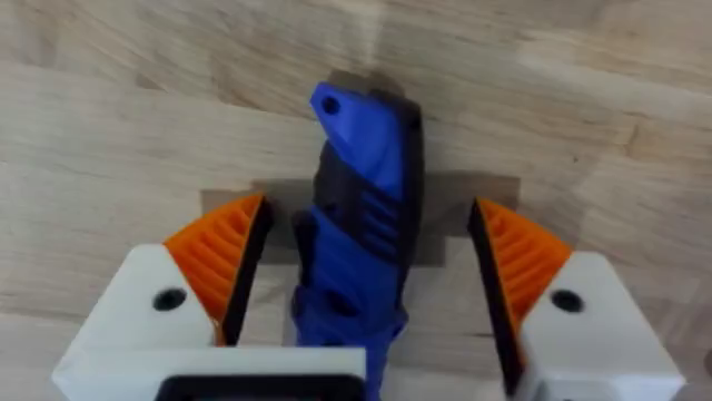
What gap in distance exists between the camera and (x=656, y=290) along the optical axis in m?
0.225

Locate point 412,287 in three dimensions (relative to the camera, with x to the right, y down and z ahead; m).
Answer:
(0.028, 0.050, 0.220)

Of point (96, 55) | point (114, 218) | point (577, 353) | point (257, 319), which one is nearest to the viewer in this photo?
point (577, 353)

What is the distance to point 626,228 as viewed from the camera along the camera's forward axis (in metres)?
0.210

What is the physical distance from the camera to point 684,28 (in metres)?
0.177

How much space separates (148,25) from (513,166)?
0.175m

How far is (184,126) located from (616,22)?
7.73 inches

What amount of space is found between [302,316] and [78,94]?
0.470ft

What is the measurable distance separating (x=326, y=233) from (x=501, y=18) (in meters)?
0.118

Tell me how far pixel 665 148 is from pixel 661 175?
0.044 feet

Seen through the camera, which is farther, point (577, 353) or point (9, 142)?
point (9, 142)

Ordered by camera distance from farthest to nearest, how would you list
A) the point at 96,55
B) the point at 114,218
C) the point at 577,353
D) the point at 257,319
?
the point at 257,319 > the point at 114,218 > the point at 96,55 > the point at 577,353

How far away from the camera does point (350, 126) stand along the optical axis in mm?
177

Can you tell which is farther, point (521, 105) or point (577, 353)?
point (521, 105)

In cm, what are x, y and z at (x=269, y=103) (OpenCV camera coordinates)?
(-4.1, -4.1, 18.3)

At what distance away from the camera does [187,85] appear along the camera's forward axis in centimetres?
17.9

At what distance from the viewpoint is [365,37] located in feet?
0.574

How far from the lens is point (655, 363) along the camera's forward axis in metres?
0.094

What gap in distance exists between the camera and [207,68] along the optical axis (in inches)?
6.99

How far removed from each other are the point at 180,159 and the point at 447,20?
0.136 meters

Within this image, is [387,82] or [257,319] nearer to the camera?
[387,82]

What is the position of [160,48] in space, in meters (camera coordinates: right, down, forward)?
(-0.086, -0.063, 0.174)

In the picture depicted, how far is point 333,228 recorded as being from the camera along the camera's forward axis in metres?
0.166
